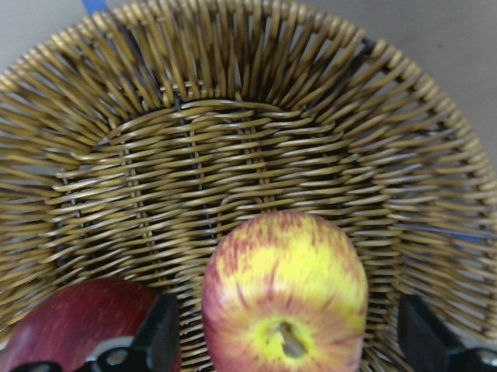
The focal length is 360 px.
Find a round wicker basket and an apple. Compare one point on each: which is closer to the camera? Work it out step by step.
Round wicker basket: pixel (165, 122), depth ~ 16.3 cm
Apple: pixel (285, 287), depth ~ 11.6 cm
Compare the depths: 11.6 < 16.3
Closer to the camera: apple
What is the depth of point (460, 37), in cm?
16.0
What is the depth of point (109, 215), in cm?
17.4
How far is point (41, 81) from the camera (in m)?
0.145
